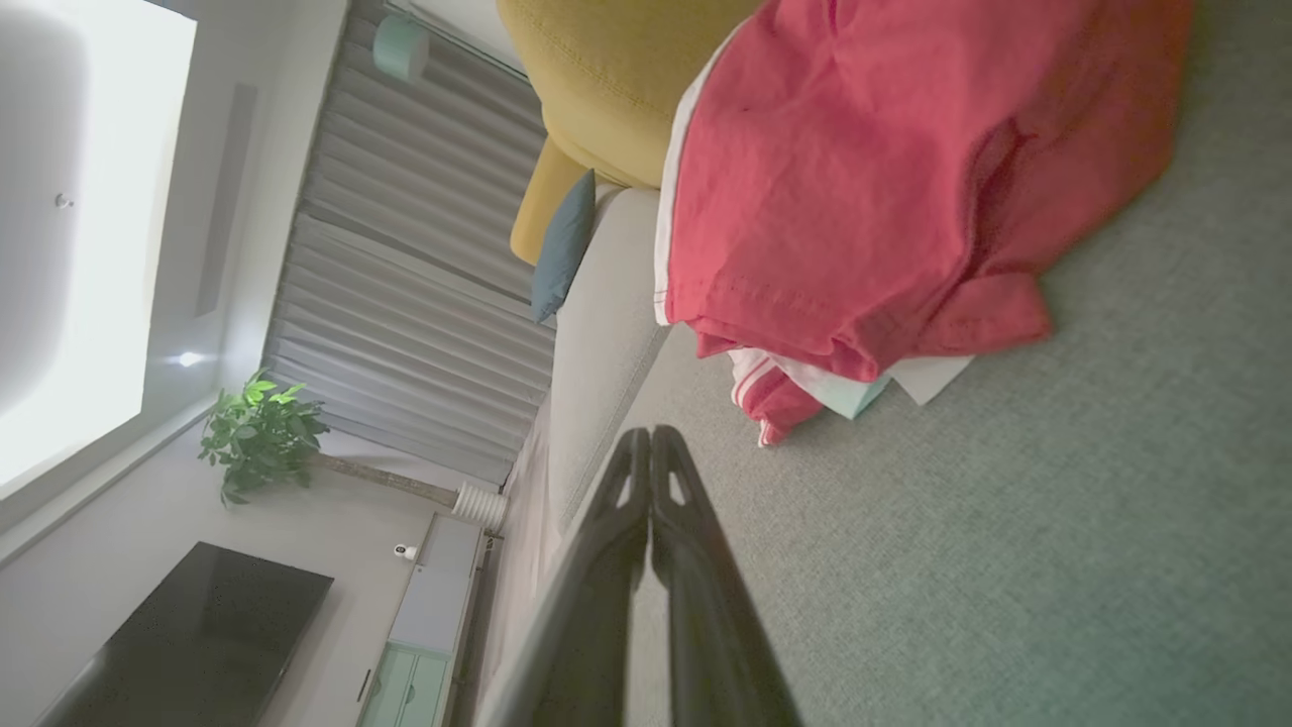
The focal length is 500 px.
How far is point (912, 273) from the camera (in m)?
0.156
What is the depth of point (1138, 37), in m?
0.115
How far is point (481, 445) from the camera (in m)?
4.365
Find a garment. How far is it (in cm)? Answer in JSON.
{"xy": [868, 202], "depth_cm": 16.4}
